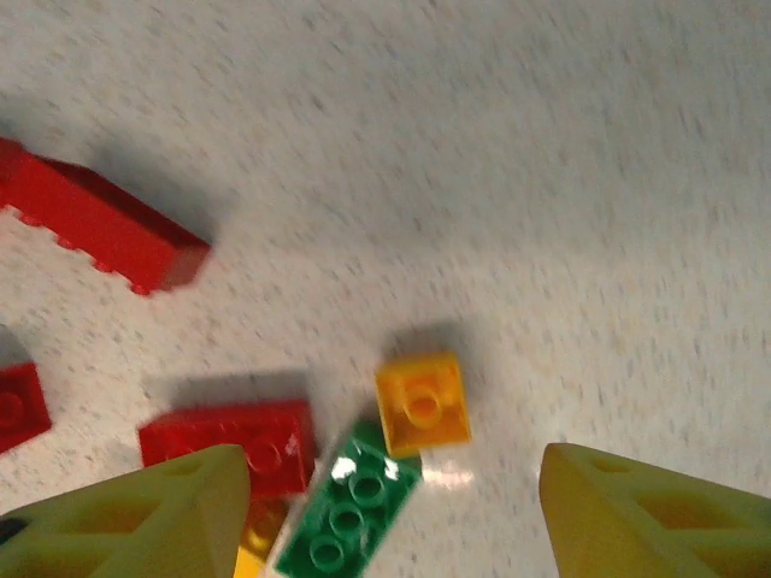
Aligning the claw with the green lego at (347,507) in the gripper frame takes 17 mm to the left and 79 mm down.
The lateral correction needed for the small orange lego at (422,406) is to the right.
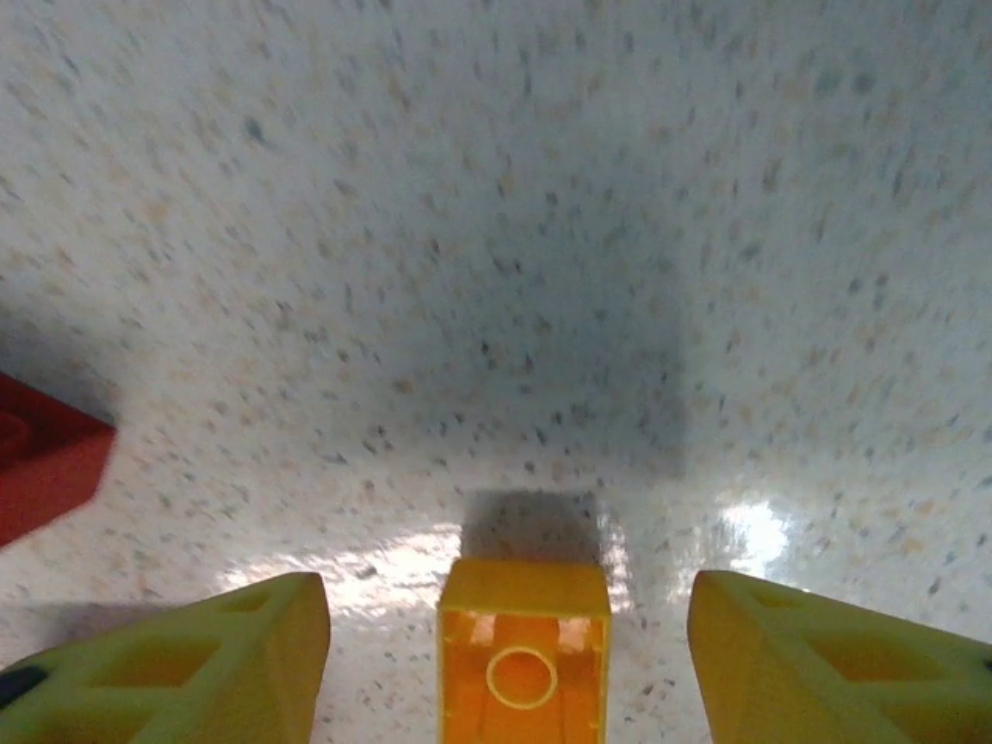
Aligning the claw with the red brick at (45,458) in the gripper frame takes 89 mm to the left and 7 mm up.
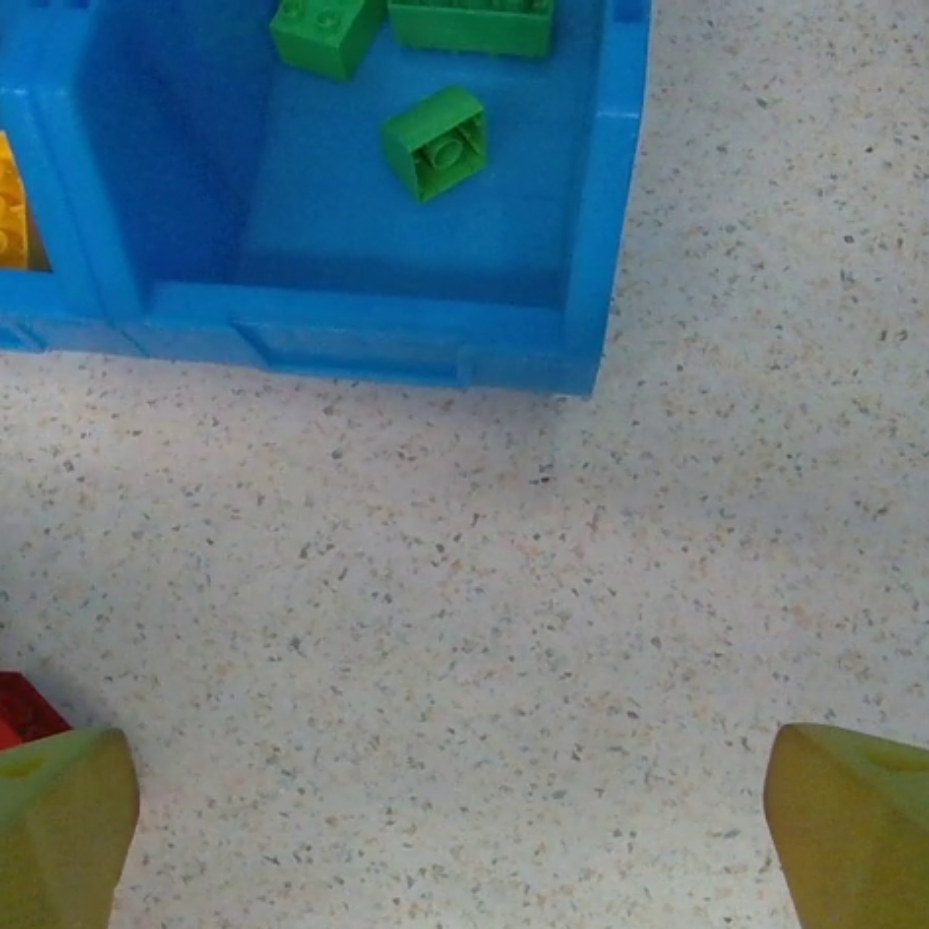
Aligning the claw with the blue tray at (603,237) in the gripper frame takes 40 mm to the right and 41 mm up.
